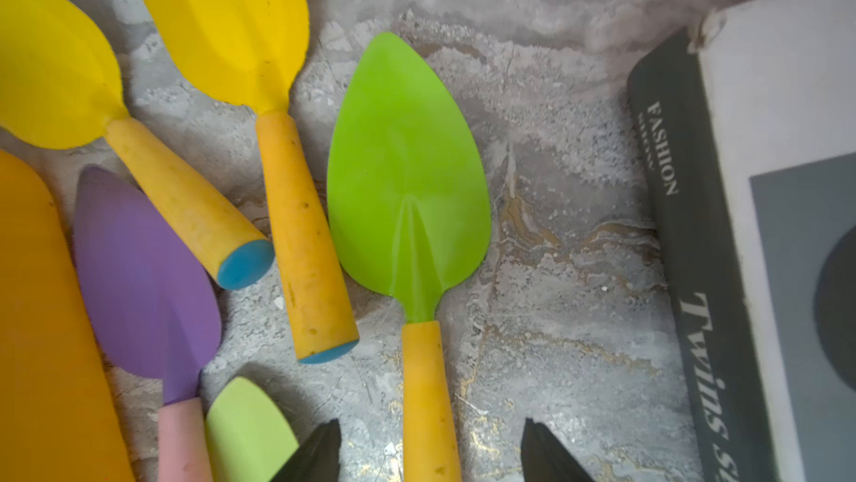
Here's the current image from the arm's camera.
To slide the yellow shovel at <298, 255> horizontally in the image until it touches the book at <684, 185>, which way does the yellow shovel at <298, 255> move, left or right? Right.
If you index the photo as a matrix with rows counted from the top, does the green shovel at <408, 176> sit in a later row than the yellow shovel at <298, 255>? No.
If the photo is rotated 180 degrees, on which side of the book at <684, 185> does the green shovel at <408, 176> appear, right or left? Right.
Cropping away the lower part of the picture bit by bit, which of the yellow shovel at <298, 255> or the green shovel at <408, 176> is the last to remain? The green shovel.
